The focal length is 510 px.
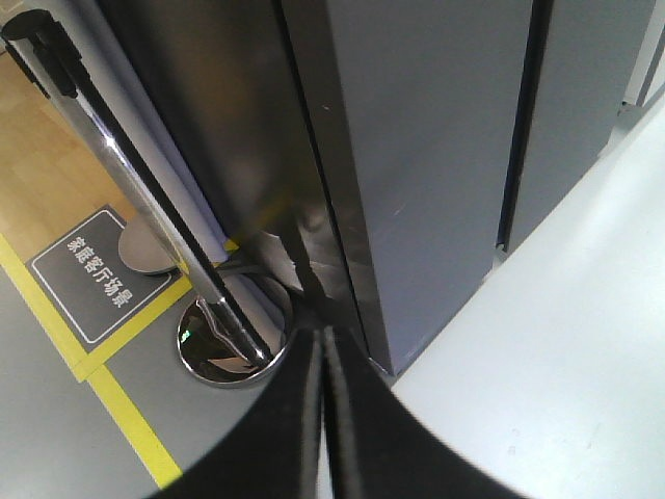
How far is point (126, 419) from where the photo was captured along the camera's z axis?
126.0 centimetres

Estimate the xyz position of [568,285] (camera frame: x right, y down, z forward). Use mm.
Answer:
(581, 139, 1235)

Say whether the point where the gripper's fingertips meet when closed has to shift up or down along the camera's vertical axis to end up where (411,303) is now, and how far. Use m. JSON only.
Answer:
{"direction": "down", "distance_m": 0.114}

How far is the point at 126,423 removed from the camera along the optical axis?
125.4cm

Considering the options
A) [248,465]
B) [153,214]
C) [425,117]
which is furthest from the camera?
[153,214]

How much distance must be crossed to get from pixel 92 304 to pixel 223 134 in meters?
0.883

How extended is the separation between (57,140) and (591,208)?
1.832 meters

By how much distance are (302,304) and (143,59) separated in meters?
0.705

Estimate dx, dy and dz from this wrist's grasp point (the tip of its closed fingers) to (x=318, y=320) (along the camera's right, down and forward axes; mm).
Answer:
(-13, 208, 1187)

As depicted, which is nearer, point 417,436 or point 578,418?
point 417,436

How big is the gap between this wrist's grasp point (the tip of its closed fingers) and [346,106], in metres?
0.450

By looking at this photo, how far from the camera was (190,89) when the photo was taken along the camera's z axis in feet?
2.723

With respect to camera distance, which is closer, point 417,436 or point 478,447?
point 417,436

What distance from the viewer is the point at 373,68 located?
54.4 cm

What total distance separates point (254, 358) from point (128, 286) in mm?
497

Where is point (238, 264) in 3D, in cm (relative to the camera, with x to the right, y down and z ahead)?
(-23.6, 10.6, 143.4)

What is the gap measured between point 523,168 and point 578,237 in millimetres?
386

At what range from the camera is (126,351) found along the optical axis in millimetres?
1369

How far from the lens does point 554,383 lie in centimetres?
110.4

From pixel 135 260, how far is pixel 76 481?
572 millimetres

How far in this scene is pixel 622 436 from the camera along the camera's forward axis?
1013 mm

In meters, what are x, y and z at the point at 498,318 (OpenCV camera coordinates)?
(0.411, 0.217, 1.223)

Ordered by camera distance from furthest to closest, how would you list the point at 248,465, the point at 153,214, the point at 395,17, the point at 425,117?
the point at 153,214, the point at 425,117, the point at 395,17, the point at 248,465

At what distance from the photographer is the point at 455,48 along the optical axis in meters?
0.637

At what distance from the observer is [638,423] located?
3.343 ft

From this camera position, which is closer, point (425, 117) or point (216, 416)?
point (425, 117)

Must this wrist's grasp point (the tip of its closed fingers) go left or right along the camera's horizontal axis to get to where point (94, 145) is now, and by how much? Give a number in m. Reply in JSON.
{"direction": "left", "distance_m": 0.343}
